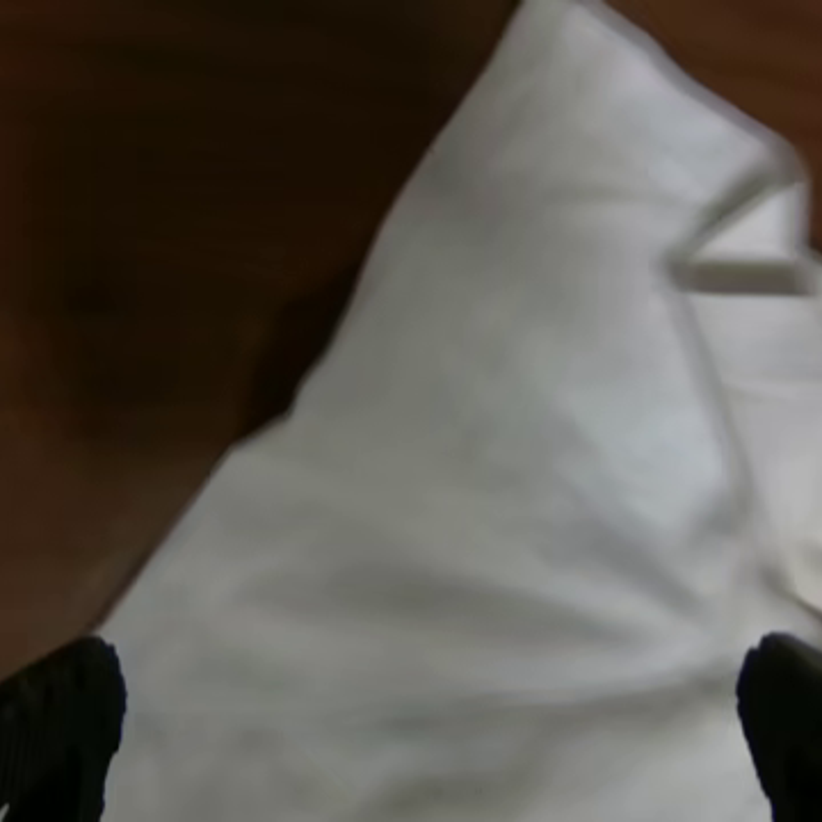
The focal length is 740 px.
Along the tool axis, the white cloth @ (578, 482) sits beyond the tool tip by 9.3 cm.
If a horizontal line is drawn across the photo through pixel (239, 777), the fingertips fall above it.
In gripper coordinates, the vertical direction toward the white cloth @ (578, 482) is down.
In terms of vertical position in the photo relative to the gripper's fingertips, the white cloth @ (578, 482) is further up.
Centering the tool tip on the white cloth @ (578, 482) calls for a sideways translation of 3.8 cm right.
